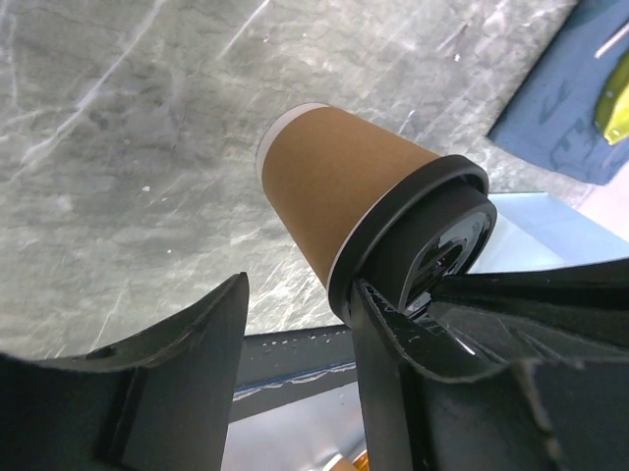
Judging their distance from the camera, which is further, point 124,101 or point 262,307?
point 262,307

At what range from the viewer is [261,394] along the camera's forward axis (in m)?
0.390

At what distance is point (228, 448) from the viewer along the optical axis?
0.436m

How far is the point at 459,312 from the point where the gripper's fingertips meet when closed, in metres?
0.069

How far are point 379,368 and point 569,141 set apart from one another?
48.4 cm

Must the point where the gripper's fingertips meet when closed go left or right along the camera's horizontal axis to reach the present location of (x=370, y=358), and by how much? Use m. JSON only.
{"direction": "right", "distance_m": 0.020}

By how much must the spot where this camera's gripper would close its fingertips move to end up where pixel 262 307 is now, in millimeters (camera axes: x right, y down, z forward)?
(-34, 37, 155)

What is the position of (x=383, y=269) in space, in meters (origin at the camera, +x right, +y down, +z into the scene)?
(0.025, 0.011, 0.139)

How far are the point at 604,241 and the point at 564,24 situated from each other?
25.1 cm

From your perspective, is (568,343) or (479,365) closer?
(479,365)

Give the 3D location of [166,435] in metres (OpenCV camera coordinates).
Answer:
(-0.027, 0.036, 0.069)

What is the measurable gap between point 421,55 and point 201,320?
0.210 metres

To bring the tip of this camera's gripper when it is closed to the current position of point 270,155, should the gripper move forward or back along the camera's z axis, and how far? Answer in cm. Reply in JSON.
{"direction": "forward", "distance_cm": 4.8}

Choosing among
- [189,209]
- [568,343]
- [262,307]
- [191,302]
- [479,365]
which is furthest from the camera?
[262,307]

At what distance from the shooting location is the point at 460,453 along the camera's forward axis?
0.046 metres

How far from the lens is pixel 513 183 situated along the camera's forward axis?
436mm

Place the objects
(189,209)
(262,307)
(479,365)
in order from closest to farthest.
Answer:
(479,365), (189,209), (262,307)

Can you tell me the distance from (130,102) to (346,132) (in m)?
0.092

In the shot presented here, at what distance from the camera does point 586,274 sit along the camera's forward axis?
145 millimetres

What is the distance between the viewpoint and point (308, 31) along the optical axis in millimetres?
180

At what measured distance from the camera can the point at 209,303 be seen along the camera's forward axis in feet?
0.357

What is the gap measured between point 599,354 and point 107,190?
202mm

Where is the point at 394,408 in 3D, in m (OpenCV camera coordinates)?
(0.014, 0.030, 0.067)

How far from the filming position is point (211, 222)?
0.722 feet

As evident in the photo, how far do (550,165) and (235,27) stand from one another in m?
0.430

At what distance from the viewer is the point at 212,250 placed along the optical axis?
0.769ft

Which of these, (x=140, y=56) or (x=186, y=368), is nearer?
(x=186, y=368)
